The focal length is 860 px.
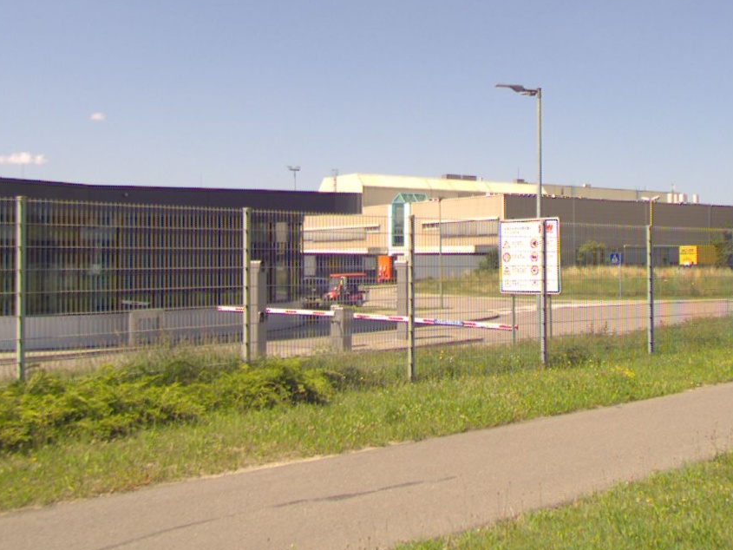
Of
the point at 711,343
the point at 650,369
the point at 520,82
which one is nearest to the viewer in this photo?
the point at 650,369

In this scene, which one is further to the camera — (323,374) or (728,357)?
(728,357)

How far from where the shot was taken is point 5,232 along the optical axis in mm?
7533

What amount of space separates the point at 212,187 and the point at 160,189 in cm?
191

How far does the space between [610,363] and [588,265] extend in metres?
1.46

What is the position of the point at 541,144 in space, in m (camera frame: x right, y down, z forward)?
(3.89, -2.80, 19.00)

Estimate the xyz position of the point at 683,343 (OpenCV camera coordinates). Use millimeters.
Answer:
(5345, 1116, 14512)

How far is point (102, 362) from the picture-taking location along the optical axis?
8535 millimetres

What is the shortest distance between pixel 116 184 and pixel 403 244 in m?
15.4

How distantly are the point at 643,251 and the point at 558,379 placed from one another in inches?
160

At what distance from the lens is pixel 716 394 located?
9724mm

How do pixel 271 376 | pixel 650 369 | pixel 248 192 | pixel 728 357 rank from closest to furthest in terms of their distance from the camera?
pixel 271 376, pixel 650 369, pixel 728 357, pixel 248 192

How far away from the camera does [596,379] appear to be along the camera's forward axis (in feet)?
33.3

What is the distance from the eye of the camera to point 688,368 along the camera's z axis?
11645mm

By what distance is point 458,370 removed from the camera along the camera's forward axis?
11.4 meters

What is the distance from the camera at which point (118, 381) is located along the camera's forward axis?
27.2 feet

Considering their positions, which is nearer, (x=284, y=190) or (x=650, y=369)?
(x=650, y=369)

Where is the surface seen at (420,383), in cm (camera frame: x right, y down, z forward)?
(66, 126, 1053)

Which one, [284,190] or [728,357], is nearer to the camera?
[728,357]

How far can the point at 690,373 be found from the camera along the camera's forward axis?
36.7ft

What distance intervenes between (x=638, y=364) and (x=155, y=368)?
6.91 metres

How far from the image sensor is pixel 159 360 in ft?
29.4

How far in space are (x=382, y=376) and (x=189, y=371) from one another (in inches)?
115
